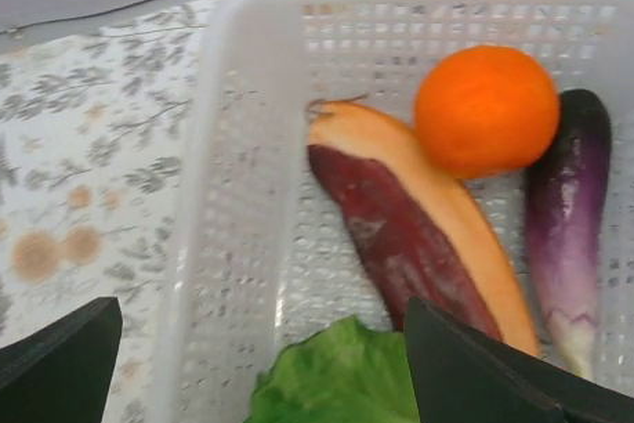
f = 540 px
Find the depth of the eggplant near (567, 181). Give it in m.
0.304 m.
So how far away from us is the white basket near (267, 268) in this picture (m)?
0.361 m.
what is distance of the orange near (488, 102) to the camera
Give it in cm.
27.1 cm.
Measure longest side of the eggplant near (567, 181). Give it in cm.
14.8 cm.
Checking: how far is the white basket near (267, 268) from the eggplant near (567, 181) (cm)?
18.6 cm.
